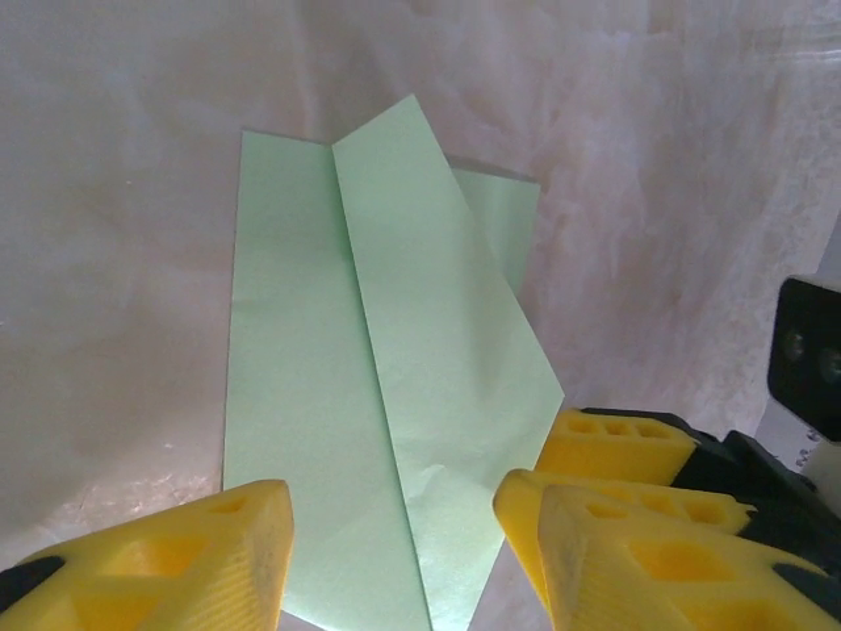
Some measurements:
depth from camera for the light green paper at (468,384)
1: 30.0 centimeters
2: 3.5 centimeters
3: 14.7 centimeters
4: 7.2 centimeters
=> 3
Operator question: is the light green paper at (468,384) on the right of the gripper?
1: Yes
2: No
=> 1
